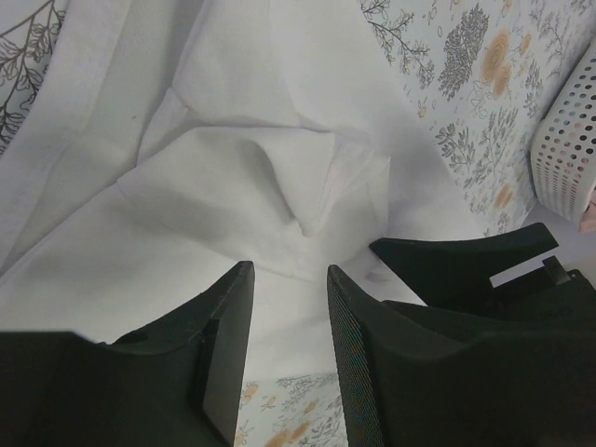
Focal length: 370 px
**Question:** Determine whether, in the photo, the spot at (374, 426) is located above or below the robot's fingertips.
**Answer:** below

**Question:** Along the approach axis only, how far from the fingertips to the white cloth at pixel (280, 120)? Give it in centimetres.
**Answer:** about 6.8 cm

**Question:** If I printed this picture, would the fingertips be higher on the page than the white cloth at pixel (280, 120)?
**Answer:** no

